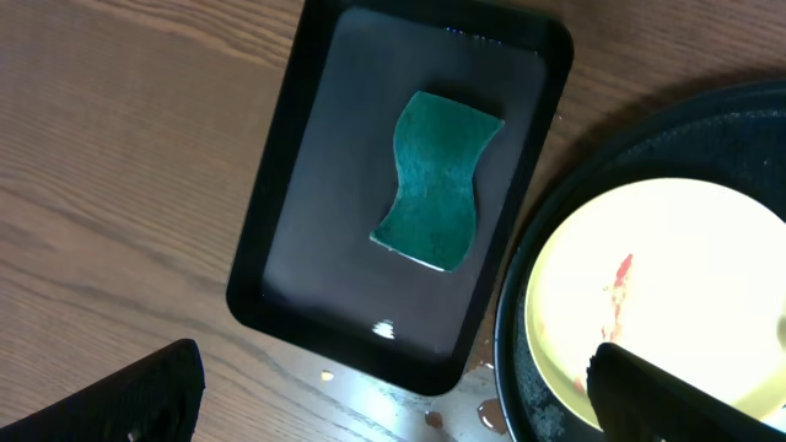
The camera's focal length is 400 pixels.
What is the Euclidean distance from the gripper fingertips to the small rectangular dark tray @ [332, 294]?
approximately 24.3 centimeters
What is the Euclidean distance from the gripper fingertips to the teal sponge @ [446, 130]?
approximately 21.2 centimeters
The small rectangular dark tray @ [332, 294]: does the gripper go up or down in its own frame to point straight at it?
down
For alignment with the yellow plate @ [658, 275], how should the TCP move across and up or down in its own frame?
right by 19.0 centimeters / down by 8.8 centimeters
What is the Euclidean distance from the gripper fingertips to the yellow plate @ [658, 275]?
approximately 26.9 centimeters
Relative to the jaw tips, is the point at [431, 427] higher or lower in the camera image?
lower
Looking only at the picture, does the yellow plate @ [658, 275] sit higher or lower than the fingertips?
higher
